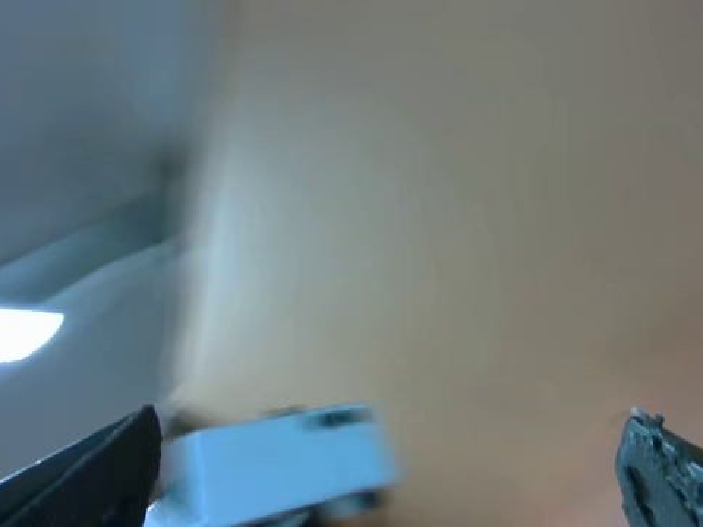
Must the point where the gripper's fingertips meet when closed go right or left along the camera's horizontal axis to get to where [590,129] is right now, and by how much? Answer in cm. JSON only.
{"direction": "right", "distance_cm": 26.8}

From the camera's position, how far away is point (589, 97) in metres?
0.509

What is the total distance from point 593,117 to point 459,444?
0.607 meters

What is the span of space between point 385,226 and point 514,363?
0.960ft

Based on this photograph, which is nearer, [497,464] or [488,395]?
[488,395]

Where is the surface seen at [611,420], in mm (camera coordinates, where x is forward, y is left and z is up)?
(633, -363, -220)

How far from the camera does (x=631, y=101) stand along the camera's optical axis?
1.615ft

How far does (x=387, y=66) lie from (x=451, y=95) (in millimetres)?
91

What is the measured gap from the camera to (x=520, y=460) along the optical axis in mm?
810

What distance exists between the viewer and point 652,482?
7.9 centimetres

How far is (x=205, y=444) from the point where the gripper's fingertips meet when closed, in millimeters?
293

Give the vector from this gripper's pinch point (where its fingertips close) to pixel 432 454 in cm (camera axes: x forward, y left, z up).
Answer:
(80.5, -14.9, -33.2)

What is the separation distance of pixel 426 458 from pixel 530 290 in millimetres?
444

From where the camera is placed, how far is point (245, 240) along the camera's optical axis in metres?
0.844

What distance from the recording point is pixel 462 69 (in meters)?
0.557

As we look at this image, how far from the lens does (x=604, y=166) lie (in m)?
0.535

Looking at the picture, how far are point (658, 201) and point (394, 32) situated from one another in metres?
0.373

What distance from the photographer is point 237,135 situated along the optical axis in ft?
2.445

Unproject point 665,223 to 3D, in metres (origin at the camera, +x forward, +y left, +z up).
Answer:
(0.532, -0.374, 0.048)

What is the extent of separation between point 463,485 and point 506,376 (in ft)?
0.985

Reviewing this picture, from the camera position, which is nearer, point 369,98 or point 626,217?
point 626,217

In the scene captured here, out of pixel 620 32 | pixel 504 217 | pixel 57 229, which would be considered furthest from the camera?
pixel 57 229

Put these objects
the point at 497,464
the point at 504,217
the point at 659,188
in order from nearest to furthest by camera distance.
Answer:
the point at 659,188
the point at 504,217
the point at 497,464

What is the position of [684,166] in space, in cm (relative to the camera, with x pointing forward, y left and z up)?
(49.8, -37.3, 10.9)

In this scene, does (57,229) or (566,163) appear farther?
(57,229)

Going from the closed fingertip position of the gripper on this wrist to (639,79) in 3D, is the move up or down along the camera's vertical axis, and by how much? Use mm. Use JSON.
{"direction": "up", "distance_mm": 231}

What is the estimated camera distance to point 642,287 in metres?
0.580
